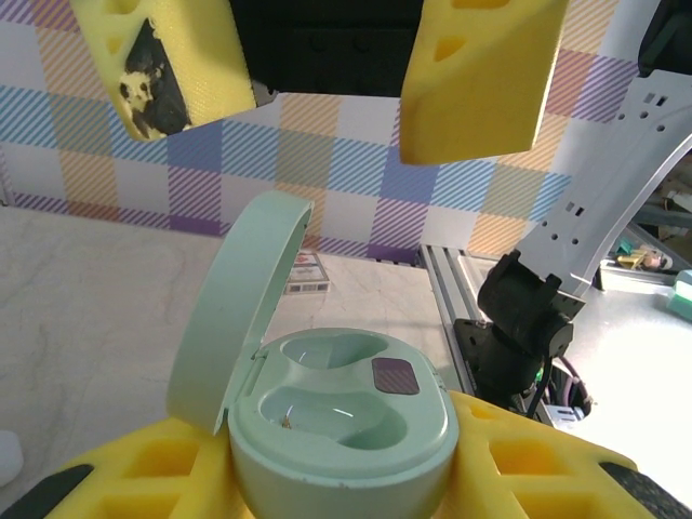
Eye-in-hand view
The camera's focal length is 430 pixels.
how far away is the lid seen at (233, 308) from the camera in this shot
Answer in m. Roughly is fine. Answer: The distance between the lens and the lid seen at (233, 308) is 0.07 metres.
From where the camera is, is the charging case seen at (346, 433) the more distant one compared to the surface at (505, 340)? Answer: No
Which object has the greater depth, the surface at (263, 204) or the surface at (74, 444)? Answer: Comparing the surface at (74, 444) and the surface at (263, 204), the more distant object is the surface at (74, 444).
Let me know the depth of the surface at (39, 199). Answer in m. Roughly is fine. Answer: As far as I can tell, the surface at (39, 199) is 0.72 metres from the camera.
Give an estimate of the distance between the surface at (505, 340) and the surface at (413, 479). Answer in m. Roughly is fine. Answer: A string stretched from the surface at (505, 340) to the surface at (413, 479) would measure 0.41 metres.
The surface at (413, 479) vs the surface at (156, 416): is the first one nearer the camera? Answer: Yes
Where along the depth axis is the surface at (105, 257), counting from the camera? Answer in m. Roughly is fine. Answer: The picture puts the surface at (105, 257) at a depth of 0.57 metres.
